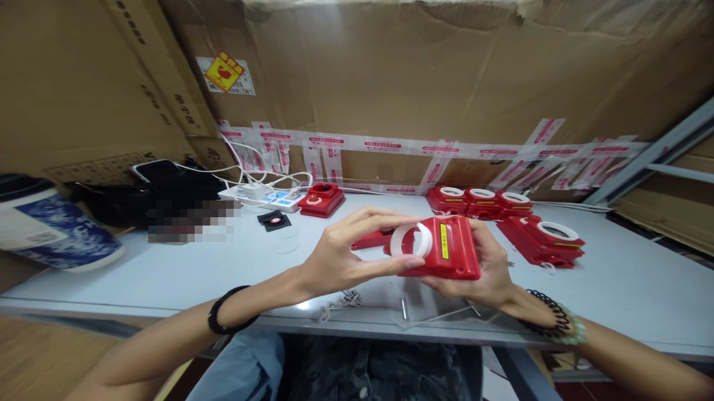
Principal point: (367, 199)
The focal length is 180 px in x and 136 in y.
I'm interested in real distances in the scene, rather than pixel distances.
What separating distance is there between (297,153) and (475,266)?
0.466 m

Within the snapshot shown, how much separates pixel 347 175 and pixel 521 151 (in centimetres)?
41.8

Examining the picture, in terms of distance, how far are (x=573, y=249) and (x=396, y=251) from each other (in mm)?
340

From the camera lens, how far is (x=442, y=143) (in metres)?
0.393

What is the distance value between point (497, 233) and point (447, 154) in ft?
0.847

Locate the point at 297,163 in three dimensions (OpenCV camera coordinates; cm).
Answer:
(-19.0, -12.8, 47.5)

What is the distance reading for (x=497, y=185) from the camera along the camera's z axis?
0.490 metres

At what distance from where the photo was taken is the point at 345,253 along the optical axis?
0.148m

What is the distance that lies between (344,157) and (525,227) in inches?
16.90

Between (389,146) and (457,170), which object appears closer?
(389,146)

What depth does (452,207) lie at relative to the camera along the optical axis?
42.6cm

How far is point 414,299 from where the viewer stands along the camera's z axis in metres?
0.241

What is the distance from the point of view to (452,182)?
0.503m

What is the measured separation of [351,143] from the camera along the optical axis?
0.409 meters

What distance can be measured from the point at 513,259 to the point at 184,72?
0.765 meters

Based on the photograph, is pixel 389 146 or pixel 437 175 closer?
pixel 389 146

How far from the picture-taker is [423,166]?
17.39 inches

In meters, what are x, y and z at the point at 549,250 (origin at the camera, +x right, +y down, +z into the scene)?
(0.307, 0.115, 0.297)

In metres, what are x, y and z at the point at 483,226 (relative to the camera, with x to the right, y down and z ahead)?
(0.115, 0.036, 0.174)

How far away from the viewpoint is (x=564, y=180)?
0.460 m
